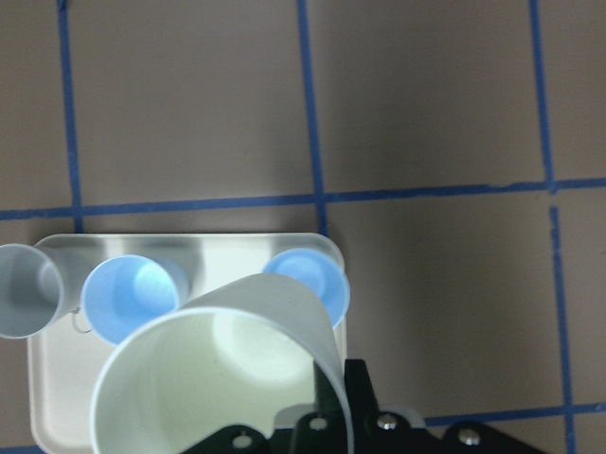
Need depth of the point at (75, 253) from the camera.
Estimated at 16.6 in.
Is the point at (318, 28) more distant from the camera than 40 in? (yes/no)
no
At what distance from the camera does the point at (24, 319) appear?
It's 14.9 in away.
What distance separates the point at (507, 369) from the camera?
I'd estimate 17.8 in.
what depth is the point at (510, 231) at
Approximately 17.7 in.
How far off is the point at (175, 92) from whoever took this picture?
It's about 17.1 in away.
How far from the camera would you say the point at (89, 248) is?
The point at (89, 248) sits about 16.8 in away.
